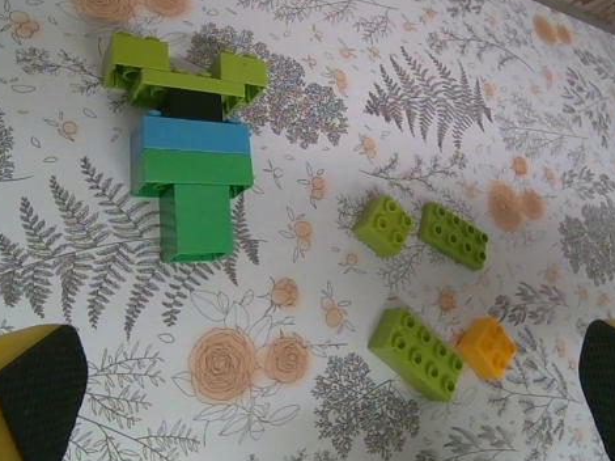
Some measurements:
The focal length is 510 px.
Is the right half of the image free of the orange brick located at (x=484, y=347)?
no
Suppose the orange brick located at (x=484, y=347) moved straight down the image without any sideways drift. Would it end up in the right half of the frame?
yes
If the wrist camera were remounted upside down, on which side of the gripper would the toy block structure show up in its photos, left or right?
right
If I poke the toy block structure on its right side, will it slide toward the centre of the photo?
no
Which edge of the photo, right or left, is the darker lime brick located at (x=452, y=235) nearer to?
right
